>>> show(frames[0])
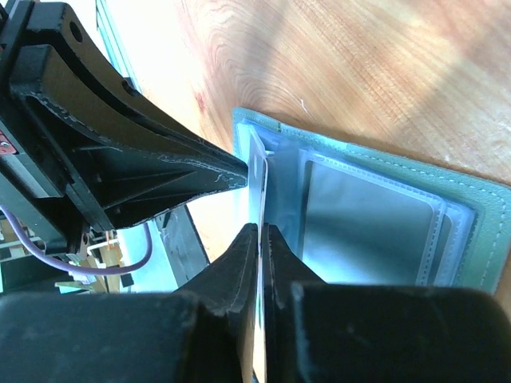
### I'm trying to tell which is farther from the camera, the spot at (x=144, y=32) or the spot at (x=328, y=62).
The spot at (x=144, y=32) is further.

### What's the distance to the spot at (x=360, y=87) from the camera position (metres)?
Approximately 0.126 m.

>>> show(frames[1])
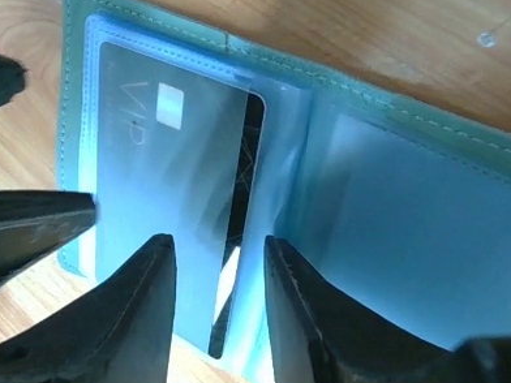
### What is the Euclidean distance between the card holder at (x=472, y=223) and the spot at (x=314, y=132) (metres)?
Approximately 0.040 m.

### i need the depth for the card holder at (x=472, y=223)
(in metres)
The depth is 0.120 m.

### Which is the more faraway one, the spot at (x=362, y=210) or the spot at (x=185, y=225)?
The spot at (x=185, y=225).

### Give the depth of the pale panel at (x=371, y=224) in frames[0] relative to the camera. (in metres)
0.126 m from the camera.

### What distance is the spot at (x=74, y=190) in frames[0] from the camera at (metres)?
Its depth is about 0.151 m.

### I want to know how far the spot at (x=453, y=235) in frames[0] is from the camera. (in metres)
Approximately 0.101 m.

